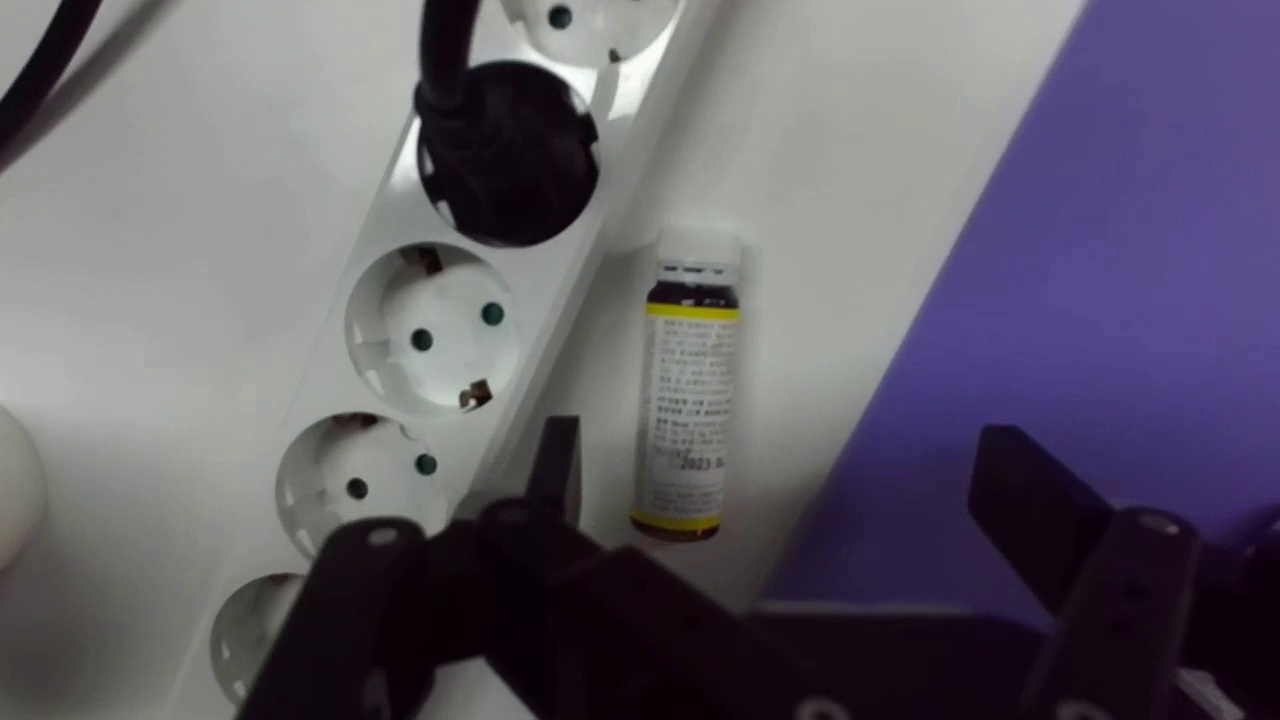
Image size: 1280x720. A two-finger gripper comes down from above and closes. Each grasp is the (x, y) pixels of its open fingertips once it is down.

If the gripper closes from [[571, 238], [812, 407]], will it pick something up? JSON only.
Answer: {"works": true}

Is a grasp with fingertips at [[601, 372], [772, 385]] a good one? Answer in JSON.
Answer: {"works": true}

